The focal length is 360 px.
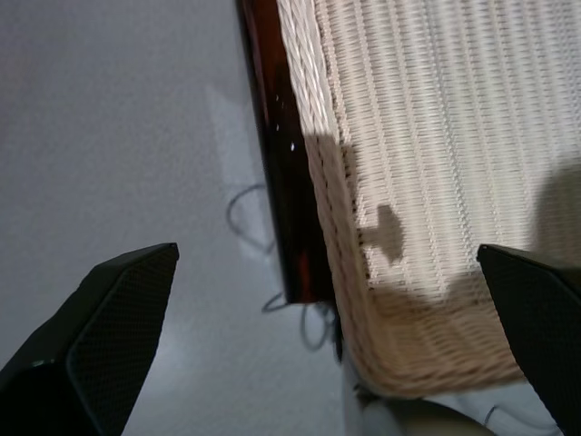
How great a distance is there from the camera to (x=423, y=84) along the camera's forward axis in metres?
0.263

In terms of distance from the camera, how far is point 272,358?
62.9 centimetres

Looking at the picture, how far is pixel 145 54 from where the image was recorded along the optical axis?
626mm

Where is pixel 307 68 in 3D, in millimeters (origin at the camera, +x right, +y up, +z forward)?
(11, 89, 208)

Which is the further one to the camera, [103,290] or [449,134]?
[449,134]

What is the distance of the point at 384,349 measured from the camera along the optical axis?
8.83 inches

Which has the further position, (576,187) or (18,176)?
(18,176)

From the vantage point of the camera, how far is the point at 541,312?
80 millimetres

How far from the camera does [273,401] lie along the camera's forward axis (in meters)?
0.626

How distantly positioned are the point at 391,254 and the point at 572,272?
7.43 inches

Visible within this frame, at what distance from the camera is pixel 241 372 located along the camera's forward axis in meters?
0.632

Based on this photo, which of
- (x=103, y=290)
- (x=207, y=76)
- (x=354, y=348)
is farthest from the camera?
(x=207, y=76)

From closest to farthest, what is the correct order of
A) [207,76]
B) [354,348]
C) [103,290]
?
[103,290] < [354,348] < [207,76]

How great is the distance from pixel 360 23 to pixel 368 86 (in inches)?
1.81

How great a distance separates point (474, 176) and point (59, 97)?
0.702m

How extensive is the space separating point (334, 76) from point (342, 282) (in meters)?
0.149

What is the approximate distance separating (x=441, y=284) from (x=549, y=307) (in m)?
0.197

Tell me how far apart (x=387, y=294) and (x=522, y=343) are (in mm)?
176

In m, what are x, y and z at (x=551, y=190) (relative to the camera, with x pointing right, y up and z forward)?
(0.199, 0.023, 0.266)

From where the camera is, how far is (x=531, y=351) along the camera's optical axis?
84 mm

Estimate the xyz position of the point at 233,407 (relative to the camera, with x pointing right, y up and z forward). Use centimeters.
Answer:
(-9.6, -33.3, 63.1)

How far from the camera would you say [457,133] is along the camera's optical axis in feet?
0.868

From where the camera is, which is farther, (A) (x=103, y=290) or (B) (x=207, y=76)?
(B) (x=207, y=76)
